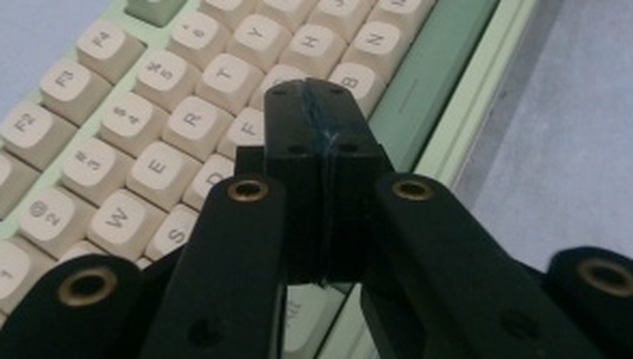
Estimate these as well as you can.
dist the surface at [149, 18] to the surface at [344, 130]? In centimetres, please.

10.9 cm.

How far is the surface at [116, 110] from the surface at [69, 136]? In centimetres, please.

2.0 cm.

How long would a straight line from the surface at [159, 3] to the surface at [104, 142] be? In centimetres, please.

5.5 cm.

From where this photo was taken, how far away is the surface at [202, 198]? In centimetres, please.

13.1 cm.

